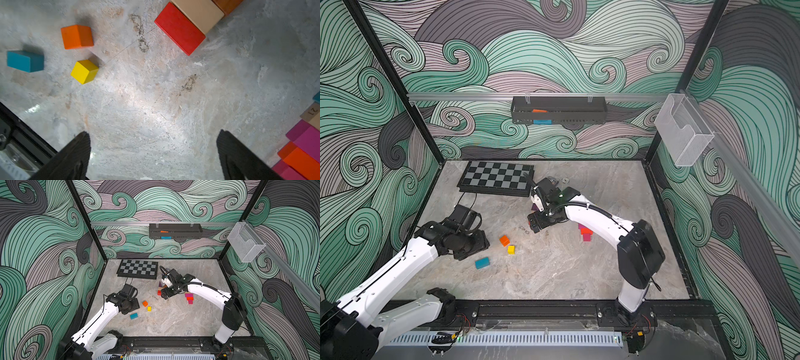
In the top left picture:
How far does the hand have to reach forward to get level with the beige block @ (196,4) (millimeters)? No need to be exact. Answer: around 113 mm
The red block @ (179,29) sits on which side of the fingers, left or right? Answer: right
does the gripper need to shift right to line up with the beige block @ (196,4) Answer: yes
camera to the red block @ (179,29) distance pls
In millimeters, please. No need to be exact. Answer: around 167 mm
